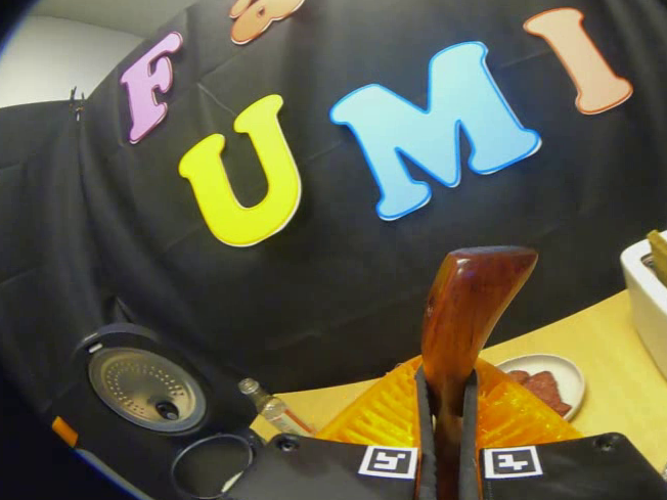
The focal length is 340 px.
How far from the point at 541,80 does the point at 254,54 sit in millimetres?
710

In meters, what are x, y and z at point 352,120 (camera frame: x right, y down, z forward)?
(0.026, -0.307, 0.645)

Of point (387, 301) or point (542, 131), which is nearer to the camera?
point (542, 131)

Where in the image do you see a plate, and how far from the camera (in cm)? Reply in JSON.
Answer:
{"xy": [559, 367], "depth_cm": 40.1}

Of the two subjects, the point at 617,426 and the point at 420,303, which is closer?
the point at 617,426

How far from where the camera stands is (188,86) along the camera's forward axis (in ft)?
2.59

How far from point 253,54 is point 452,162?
61.2 centimetres

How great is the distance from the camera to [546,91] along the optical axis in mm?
495

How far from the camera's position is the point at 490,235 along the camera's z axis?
1.982 ft

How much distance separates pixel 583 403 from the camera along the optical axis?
317 millimetres

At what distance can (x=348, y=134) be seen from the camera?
0.66 m

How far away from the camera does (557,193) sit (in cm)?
53.7

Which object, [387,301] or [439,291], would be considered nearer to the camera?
[439,291]

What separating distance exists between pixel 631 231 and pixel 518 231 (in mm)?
282

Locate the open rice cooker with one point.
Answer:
[143,389]

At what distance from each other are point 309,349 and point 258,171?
0.50m

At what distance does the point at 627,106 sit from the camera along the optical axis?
0.43 metres

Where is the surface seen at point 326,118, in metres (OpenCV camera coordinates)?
(-0.031, -0.319, 0.666)

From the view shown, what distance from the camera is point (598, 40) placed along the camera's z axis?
0.41 meters
